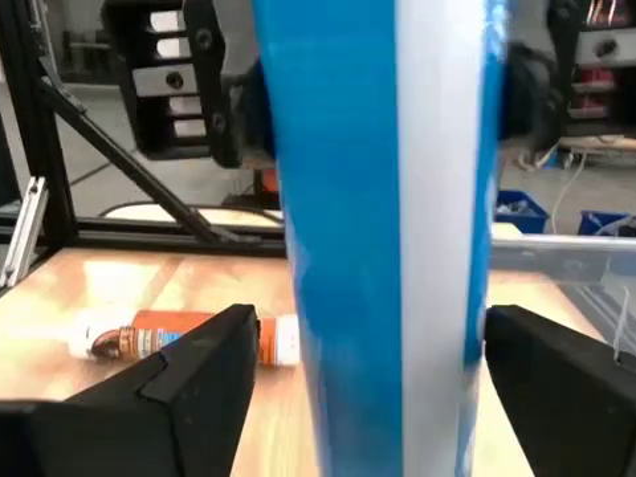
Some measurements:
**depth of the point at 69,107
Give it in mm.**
557 mm.

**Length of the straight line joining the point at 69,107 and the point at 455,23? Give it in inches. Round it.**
24 in.

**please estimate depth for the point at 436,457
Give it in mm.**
102 mm.

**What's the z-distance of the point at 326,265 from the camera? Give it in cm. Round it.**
9 cm.

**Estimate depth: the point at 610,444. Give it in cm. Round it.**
6 cm.

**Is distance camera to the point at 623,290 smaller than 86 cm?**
Yep.

